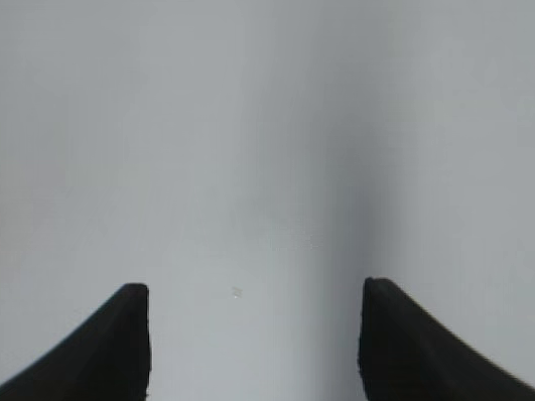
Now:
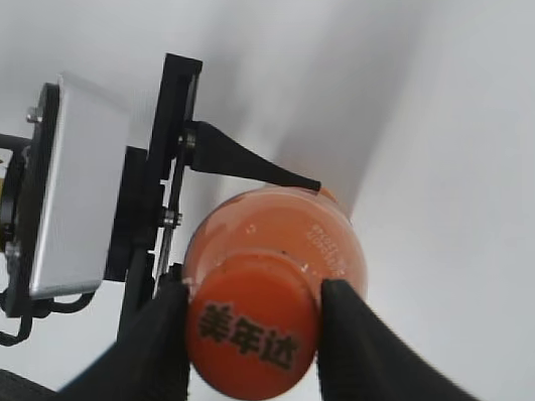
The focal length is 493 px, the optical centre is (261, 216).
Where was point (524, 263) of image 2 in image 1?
[101, 206]
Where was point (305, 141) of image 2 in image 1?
out of view
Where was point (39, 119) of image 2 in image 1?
out of view
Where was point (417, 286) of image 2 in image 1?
[32, 248]
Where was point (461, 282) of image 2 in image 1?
[62, 234]
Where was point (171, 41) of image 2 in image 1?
out of view
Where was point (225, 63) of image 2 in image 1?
out of view
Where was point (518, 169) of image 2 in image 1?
[74, 140]
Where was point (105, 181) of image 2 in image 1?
out of view
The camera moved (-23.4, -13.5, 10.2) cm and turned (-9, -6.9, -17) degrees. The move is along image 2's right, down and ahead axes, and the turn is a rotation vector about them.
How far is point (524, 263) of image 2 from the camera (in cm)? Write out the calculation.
Same point in image 1: (101, 206)
Lens distortion: small
With the camera's turn undone = (101, 206) rotated by (9, 6.9, 17) degrees = (182, 92)
Parallax in x = 182 - 524 = -342 px
Pixels from centre = 182 - 261 = -79 px
Depth = (focal length × move right - pixels from centre × move ahead) / parallax = (493 × (-23.4) - (-79) × 10.2) / (-342) = (-11536.2 - (-805.8)) / (-342) = -10730.4 / (-342) = 31.4 cm
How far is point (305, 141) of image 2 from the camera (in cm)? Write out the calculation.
Same point in image 1: out of view, so can't triangulate
Depth by eye ≈ 33.1 cm
